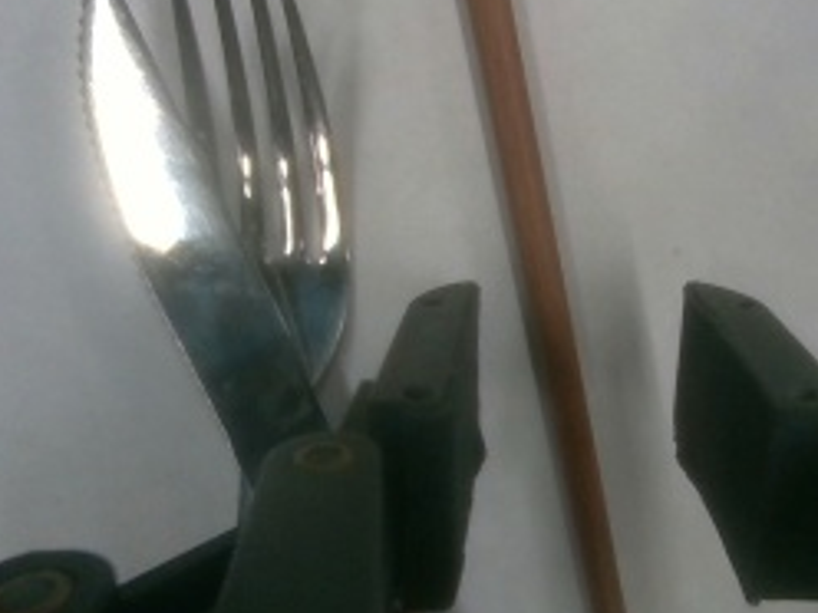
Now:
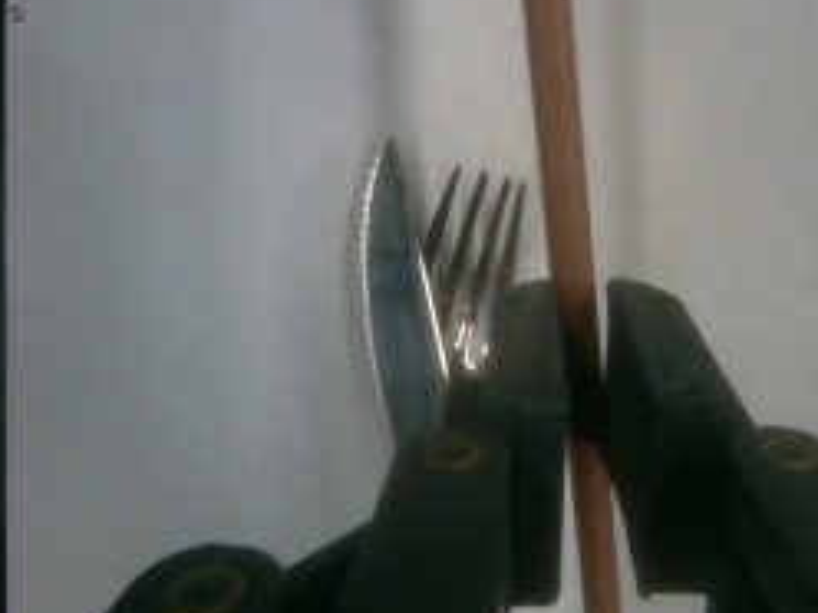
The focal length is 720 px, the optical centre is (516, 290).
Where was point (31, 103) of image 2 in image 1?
out of view
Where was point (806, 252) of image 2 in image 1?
[771, 3]
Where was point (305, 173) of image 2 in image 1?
[3, 37]
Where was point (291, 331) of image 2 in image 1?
[43, 259]
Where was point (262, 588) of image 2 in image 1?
on the gripper
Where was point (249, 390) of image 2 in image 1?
[7, 348]
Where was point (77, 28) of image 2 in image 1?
out of view
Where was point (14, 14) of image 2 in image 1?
out of view
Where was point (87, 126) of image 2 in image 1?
out of view
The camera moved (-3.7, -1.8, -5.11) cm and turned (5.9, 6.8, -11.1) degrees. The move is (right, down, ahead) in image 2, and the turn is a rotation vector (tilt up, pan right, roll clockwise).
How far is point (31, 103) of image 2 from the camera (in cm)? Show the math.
Same point in image 1: out of view, so can't triangulate
Depth: about 14.3 cm
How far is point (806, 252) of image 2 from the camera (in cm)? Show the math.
Same point in image 1: (771, 3)
Lens distortion: small
Corrected for the turn = (771, 3) rotated by (-5.9, -6.8, 11.1) degrees = (712, 136)
Disparity in y = 136 - 252 = -116 px
Pixels from centre = 136 - 290 = -154 px
Depth = (focal length * move down - pixels from centre * move ahead) / disparity = (720 * (-1.8) - (-154) * (-5.11)) / (-116) = (-1296 - 786.94) / (-116) = -2082.94 / (-116) = 18.0 cm
